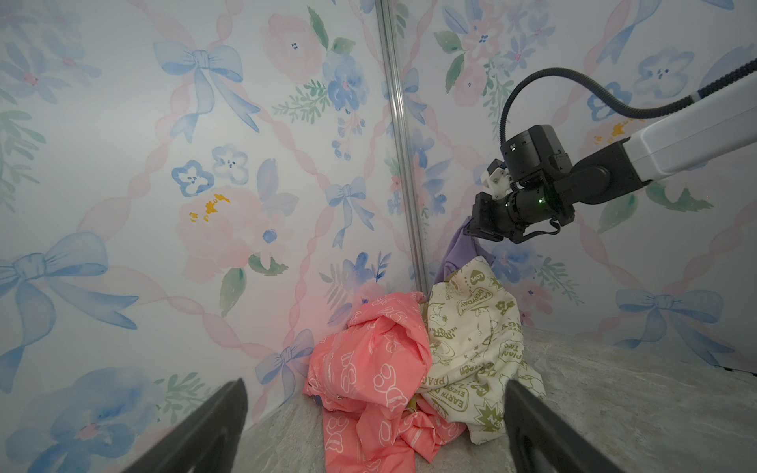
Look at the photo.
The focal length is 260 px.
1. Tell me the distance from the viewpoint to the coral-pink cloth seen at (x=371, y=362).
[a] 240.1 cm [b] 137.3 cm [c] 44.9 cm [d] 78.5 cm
c
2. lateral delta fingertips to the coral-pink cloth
0.3 cm right
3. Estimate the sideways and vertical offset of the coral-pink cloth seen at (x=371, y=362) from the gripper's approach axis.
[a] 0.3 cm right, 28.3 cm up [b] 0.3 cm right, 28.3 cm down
b
